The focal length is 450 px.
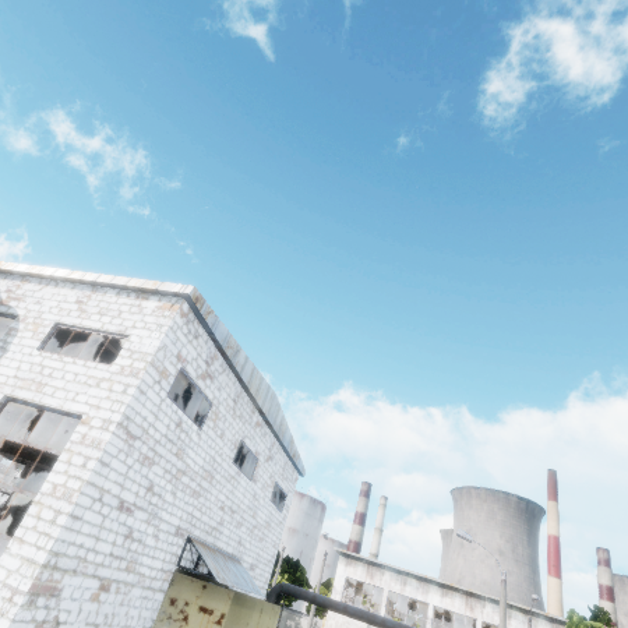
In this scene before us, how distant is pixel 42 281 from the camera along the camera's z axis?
49.5 feet

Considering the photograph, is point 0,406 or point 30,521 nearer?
point 30,521

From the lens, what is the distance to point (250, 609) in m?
19.9

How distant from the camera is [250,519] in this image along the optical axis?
21440mm

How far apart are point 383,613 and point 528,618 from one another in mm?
12370

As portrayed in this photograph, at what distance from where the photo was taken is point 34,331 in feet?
45.3

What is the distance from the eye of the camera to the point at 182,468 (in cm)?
1483

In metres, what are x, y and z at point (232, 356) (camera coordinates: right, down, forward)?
(-3.11, 1.59, 16.60)

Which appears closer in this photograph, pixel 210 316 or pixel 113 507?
pixel 113 507

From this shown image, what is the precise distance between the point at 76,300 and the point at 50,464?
21.9 metres

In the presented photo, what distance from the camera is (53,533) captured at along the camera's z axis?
10080 millimetres

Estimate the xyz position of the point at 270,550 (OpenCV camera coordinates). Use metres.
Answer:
(-2.51, 12.93, 24.86)

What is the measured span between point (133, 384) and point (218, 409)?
516 centimetres

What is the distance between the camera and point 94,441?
443 inches

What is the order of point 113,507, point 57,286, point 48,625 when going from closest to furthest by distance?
1. point 48,625
2. point 113,507
3. point 57,286

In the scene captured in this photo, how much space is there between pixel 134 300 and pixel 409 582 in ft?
137

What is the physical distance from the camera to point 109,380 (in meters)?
12.2

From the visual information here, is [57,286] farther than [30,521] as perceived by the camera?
Yes

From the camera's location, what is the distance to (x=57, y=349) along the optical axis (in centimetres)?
2040

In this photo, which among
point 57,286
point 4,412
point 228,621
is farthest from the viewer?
point 228,621

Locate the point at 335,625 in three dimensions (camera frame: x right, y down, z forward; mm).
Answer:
(1799, 28754, 42492)

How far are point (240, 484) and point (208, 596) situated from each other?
4467 millimetres

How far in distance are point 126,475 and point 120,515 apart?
3.59ft
